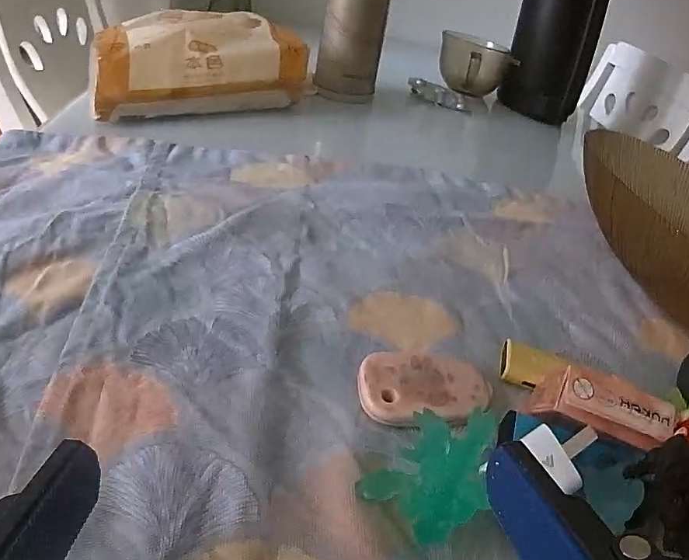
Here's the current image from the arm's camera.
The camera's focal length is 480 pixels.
**Question:** Which has more distance from the camera: point (50, 261) or point (480, 229)?
**Answer:** I'd go with point (480, 229).

**Question:** Which has more distance from the camera: point (130, 295) or point (610, 473)?
**Answer:** I'd go with point (130, 295).

**Question:** Which has more distance from the camera: point (374, 173) or point (635, 130)?
**Answer:** I'd go with point (635, 130).

**Question:** Checking: how far is point (137, 63) from my camera right now, in m?
**Answer:** About 0.346 meters from the camera.

**Question:** What's the straight distance from point (374, 173) over to point (480, 229), in m?
**Answer:** It's about 0.091 meters.

